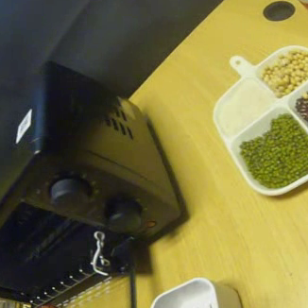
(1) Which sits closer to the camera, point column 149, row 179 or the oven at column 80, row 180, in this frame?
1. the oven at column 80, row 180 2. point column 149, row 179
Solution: 1. the oven at column 80, row 180
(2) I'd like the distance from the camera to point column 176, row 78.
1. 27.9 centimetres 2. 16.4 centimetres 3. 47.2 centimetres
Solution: 3. 47.2 centimetres
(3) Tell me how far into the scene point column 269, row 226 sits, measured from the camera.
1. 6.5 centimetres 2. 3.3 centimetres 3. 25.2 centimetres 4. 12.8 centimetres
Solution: 3. 25.2 centimetres
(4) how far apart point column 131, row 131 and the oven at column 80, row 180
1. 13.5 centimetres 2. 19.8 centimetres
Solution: 1. 13.5 centimetres
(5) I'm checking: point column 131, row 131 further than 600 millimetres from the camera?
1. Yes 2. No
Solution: 2. No
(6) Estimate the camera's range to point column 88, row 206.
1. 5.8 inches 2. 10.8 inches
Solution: 2. 10.8 inches
